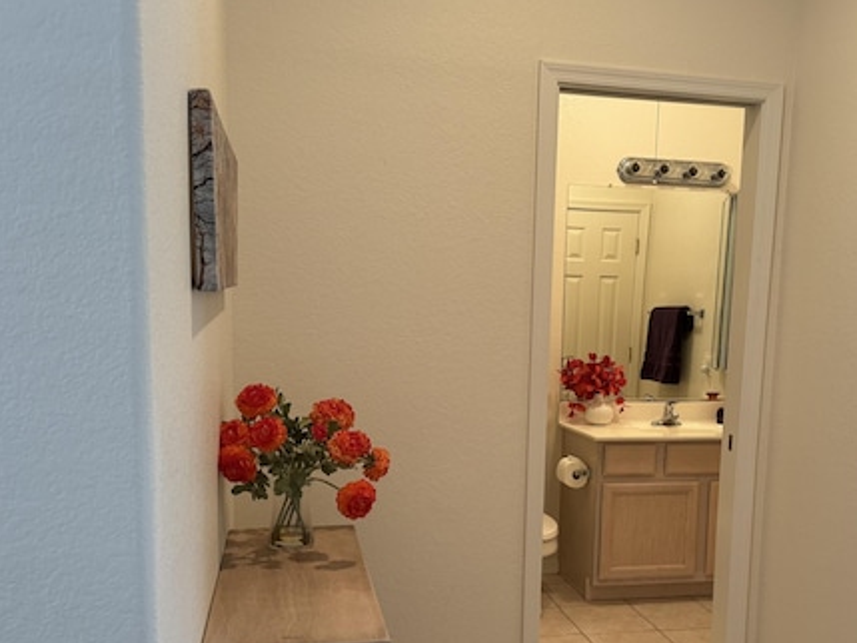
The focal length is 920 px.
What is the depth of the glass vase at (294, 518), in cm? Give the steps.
Endpoints: (292, 494), (292, 548)
True span ≈ 14.0 cm
Span in the image = 548 - 494 = 54 px
Depth = focal length × true span / span in the image = 920 × 14.0 / 54 = 238.5 cm
